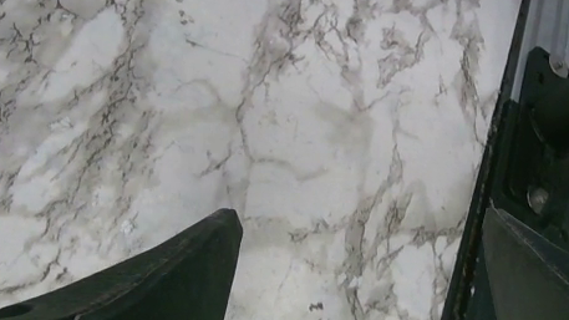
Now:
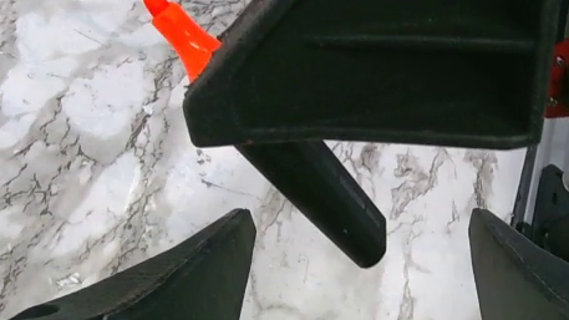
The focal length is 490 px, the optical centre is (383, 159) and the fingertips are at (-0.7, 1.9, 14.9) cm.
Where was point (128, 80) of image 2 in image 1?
out of view
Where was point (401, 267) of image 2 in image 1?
[390, 132]
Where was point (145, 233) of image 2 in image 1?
[132, 86]
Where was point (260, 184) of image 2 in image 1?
[246, 47]
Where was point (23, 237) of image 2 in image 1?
[9, 81]
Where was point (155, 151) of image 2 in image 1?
[136, 9]
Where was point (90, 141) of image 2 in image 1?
out of view
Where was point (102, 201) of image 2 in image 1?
[86, 53]
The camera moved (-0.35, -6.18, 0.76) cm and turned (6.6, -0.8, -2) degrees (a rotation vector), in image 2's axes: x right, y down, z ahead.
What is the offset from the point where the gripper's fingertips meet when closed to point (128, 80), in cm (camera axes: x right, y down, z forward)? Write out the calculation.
Match in image 1: out of view, so can't triangulate
Depth ~ 33.7 cm
Right of the camera ~ -17.7 cm
Down from the camera ~ -5.5 cm
Offset = (right, down, depth) - fingertips = (-17.7, -5.5, 33.7) - (-0.7, 1.9, 14.9) = (-17.0, -7.4, 18.8) cm
Is that point where the fingertips would close? no
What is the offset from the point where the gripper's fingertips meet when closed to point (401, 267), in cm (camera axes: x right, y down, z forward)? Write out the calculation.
Match in image 1: (390, 132)
Lens distortion: small
With the camera's turn undone = (390, 132) rotated by (-6.6, 0.8, 2) degrees = (397, 189)
Parallax in y = 189 - 267 = -78 px
Pixels from centre = 189 - 159 = 30 px
Depth = (focal length * move down - pixels from centre * move ahead) / parallax = (490 * (-6.18) - 30 * 0.76) / (-78) = (-3028.2 - 22.8) / (-78) = -3051 / (-78) = 39.1 cm
Right of the camera = (x - centre x) * depth / focal length = (401 - 383) * 39.1 / 490 = 1.4 cm
Down from the camera = (y - centre y) * depth / focal length = (267 - 159) * 39.1 / 490 = 8.6 cm
Offset = (right, down, depth) - fingertips = (1.4, 8.6, 39.1) - (-0.7, 1.9, 14.9) = (2.1, 6.7, 24.2) cm
Is that point where the fingertips would close? no
